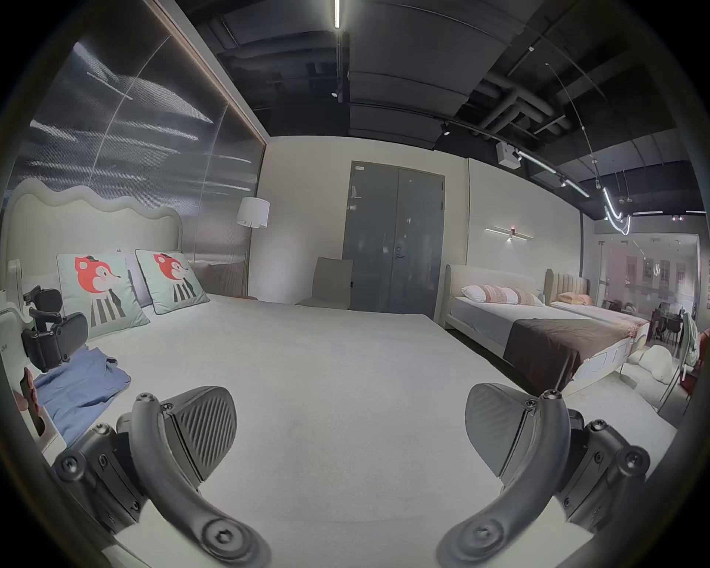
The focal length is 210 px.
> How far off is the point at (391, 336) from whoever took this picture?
0.91 m.
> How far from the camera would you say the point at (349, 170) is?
2.77 m.
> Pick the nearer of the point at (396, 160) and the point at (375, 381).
The point at (375, 381).
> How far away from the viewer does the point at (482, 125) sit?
2.40 m.
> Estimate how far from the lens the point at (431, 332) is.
1.02 m.
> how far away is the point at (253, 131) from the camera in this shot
2.22 m.
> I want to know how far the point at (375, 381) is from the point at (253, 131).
3.30 m.
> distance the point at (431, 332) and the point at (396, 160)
2.75 m.
